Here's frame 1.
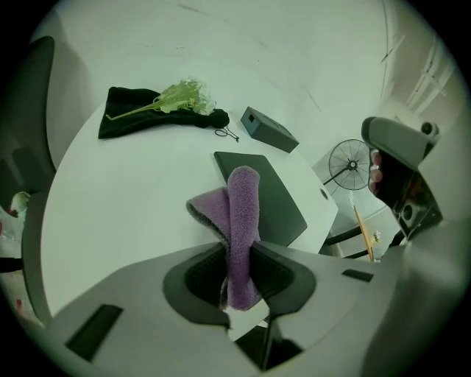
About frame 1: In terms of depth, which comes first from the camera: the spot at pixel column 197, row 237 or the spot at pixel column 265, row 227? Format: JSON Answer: {"answer": "spot at pixel column 197, row 237"}
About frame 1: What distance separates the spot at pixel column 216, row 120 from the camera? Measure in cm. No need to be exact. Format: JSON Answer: {"answer_cm": 27}
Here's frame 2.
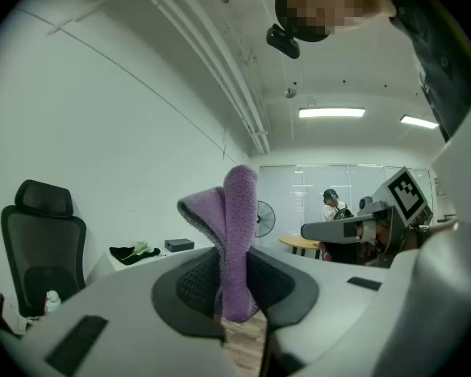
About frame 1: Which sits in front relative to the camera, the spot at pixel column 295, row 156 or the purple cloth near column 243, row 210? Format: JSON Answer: {"answer": "purple cloth near column 243, row 210"}
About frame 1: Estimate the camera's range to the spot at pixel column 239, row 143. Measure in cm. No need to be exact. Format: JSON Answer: {"answer_cm": 32}
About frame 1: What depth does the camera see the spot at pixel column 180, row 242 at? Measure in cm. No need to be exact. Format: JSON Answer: {"answer_cm": 12}
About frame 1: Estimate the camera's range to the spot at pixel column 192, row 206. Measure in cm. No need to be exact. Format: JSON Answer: {"answer_cm": 11}
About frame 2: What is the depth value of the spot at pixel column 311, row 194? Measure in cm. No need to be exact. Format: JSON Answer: {"answer_cm": 257}
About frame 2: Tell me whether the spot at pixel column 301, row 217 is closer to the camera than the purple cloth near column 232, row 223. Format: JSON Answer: {"answer": false}
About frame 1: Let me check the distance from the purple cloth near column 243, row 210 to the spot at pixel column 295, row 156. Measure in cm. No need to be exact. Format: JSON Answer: {"answer_cm": 58}
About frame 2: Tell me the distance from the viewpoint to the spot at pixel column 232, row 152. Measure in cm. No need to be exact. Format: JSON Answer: {"answer_cm": 235}
